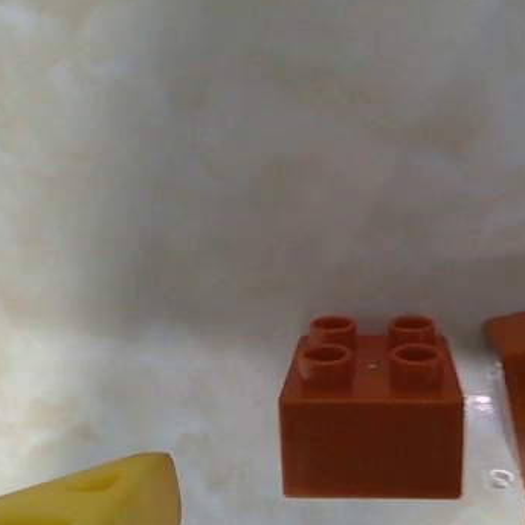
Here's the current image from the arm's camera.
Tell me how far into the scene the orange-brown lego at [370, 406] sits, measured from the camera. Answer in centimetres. About 9.9 cm
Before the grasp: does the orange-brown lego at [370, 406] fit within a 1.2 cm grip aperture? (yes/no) No
